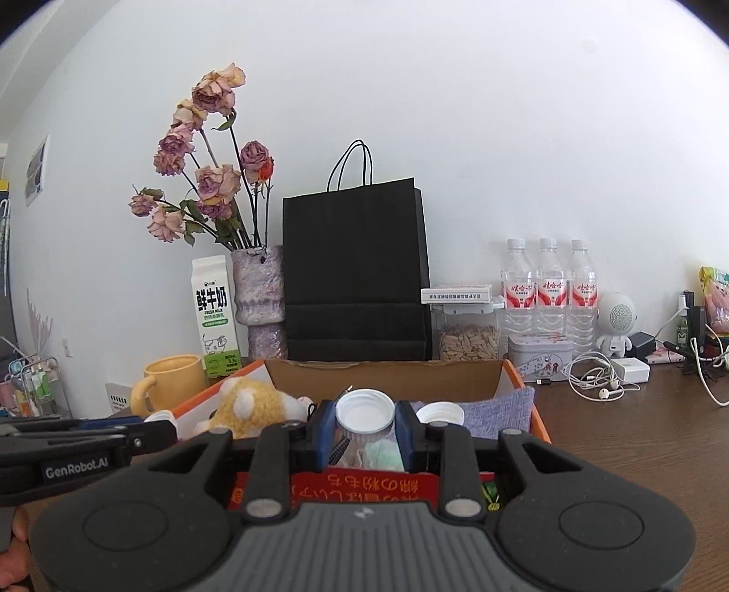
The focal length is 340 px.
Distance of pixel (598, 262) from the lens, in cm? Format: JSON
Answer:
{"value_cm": 53.4}
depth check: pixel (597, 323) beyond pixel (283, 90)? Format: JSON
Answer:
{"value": false}
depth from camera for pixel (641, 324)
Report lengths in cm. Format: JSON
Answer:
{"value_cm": 52.4}
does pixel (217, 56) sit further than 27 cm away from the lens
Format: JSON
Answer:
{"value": true}
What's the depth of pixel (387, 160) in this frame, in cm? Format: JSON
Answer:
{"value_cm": 61.4}
